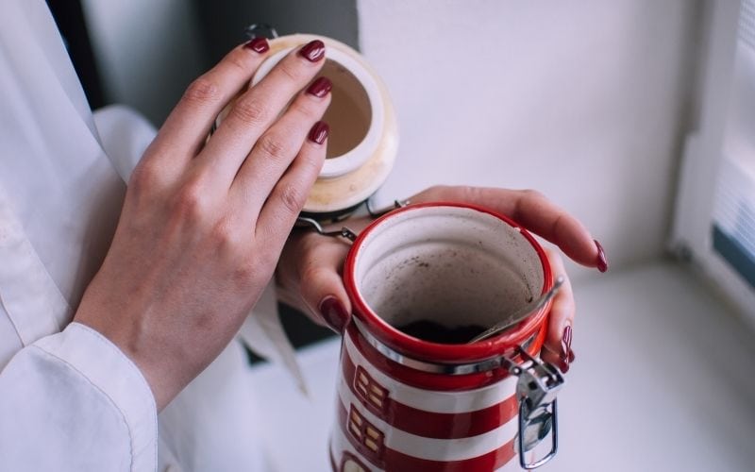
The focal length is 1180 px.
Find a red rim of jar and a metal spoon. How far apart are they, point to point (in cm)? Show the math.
Red rim of jar: at (436, 347), depth ~ 54.3 cm
Metal spoon: at (520, 312), depth ~ 58.0 cm
Offset in the image plane ~ 4.5 cm
Depth offset = 58.0 - 54.3 = 3.7 cm
Straight-line distance = sqrt(offset in the image plane**2 + depth offset**2) = sqrt(4.5**2 + 3.7**2) = 5.8 cm
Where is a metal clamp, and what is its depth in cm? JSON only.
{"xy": [345, 229], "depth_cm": 65.1}
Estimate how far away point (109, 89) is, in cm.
84.0
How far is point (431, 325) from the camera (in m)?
0.669
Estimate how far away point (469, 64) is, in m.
0.801
